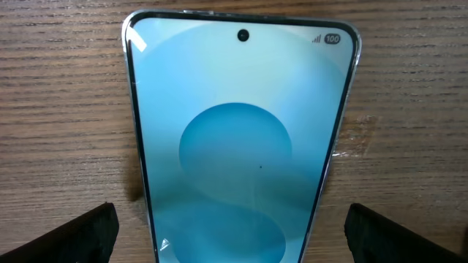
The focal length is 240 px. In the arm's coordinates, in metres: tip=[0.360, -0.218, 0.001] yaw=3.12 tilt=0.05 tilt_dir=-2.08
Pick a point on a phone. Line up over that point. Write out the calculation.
Phone: at (241, 77)
Where the gripper would land: (231, 207)
Error right in the image ≈ 0.003 m
Error up in the image ≈ 0.054 m
Image right, in the arm's axes = (cos(yaw), sin(yaw)) = (cos(3.12), sin(3.12)) = (-1.000, 0.022)
Image up, in the arm's axes = (-sin(yaw), cos(yaw)) = (-0.022, -1.000)
Move = error right * image right + error up * image up = 0.003 * (-1.000, 0.022) + 0.054 * (-0.022, -1.000) = (-0.004, -0.054) m
Goal = tip + move = (0.360, -0.218) + (-0.004, -0.054) = (0.356, -0.272) m
Length of the move = sqrt((-0.004)^2 + (-0.054)^2) = 0.054 m
Lined up before moving (within 0.02 m)? 0.054 >= 0.02, so no
